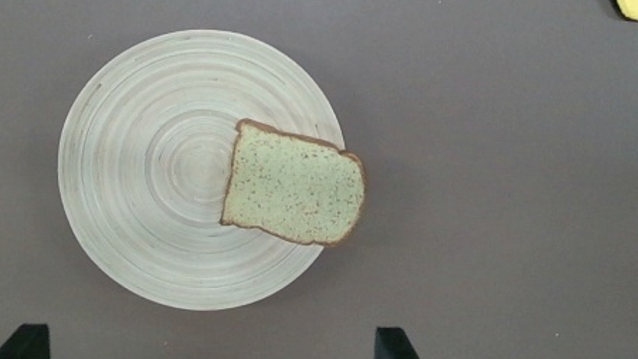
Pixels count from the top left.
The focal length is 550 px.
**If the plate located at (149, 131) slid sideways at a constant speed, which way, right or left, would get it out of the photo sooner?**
left

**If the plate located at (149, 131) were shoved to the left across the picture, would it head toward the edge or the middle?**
the edge

